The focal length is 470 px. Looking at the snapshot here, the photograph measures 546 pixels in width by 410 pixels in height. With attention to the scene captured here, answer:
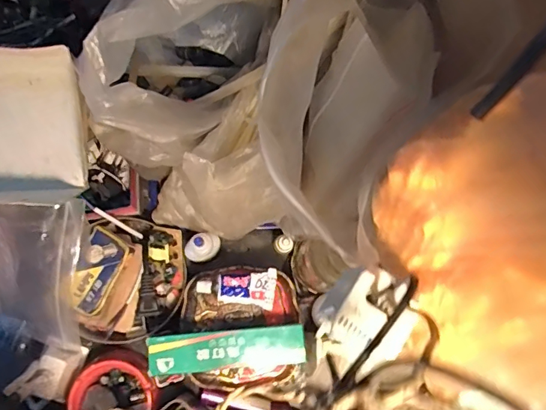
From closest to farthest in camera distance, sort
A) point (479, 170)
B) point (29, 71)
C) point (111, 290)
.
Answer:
point (479, 170) → point (29, 71) → point (111, 290)

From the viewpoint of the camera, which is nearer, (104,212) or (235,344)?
(235,344)

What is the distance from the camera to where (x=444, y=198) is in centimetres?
20.3

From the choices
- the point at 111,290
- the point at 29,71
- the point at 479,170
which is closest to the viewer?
the point at 479,170

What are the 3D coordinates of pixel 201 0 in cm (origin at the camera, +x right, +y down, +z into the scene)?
(-4.8, -13.7, 31.1)

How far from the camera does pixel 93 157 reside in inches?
20.50

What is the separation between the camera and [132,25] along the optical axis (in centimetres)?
29.3

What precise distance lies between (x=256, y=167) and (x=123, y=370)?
272 mm

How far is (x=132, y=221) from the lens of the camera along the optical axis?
50.0cm

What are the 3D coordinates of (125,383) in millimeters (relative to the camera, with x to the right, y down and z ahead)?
(-149, 179, 471)

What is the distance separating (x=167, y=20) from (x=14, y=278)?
0.323 meters

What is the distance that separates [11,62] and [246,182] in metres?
0.251

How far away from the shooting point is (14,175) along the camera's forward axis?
0.433 m

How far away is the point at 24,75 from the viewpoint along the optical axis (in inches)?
16.86

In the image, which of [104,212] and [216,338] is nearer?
[216,338]

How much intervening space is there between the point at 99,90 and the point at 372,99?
167 mm

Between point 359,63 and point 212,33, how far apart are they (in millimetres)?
147

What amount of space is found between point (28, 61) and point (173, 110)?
0.161m

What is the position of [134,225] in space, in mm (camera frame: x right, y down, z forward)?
(-151, 22, 503)

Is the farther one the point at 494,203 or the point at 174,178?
the point at 174,178

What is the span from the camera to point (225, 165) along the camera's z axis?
1.061 feet

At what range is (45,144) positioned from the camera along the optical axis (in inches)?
16.83

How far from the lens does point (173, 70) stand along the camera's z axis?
408 mm
